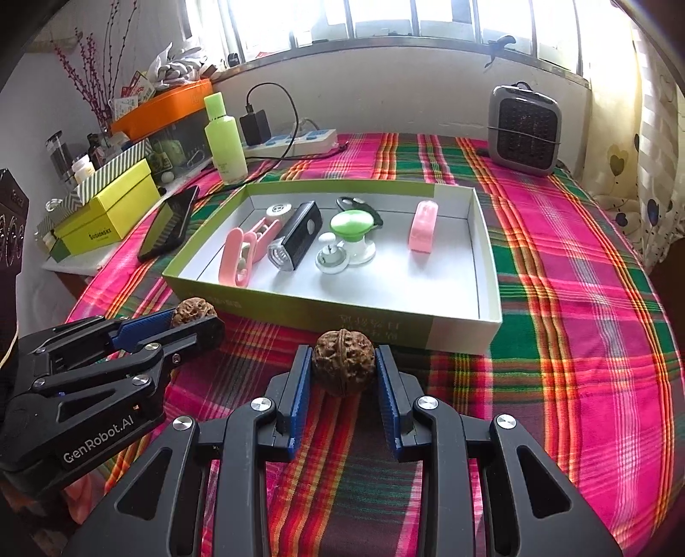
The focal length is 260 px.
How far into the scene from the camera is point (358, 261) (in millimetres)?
205

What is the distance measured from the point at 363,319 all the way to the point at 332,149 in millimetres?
380

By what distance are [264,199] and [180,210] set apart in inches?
5.99

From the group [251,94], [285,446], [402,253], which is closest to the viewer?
[285,446]

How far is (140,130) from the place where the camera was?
39.2 centimetres

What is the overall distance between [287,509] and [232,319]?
5.38 inches

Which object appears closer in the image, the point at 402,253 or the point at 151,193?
the point at 402,253

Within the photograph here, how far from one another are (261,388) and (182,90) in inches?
24.11

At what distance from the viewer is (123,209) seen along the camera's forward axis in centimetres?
33.5

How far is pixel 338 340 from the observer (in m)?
0.111

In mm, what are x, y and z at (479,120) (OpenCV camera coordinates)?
(312, -374, 441)

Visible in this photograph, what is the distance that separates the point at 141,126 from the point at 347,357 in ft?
2.186

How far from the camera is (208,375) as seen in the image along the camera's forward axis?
15.6cm

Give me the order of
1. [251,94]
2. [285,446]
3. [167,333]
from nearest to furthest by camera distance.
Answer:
[285,446] < [167,333] < [251,94]

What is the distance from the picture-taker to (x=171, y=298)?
0.214 m

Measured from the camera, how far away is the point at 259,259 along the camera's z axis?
224 millimetres

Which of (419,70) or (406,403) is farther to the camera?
(419,70)

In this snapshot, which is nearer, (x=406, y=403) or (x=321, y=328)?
(x=406, y=403)

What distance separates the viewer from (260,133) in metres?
0.420

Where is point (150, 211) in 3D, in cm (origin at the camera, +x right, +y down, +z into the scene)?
(-36.7, -14.7, 39.8)

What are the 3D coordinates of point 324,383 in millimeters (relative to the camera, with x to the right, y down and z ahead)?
(-7, 41, 108)

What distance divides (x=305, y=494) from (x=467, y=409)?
0.318ft

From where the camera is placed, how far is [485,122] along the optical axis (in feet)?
1.442
